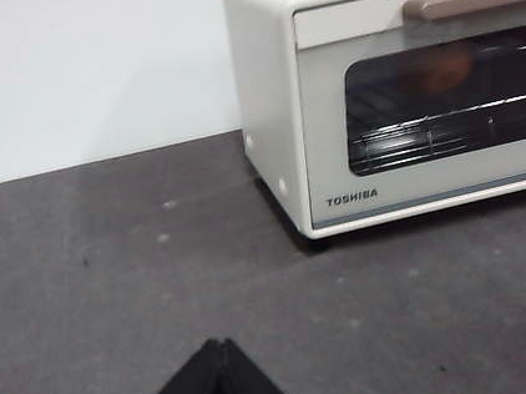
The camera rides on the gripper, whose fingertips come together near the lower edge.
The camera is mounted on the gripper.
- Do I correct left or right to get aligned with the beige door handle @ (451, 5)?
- Right.
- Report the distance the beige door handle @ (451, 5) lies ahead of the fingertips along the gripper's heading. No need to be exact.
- 28 centimetres.
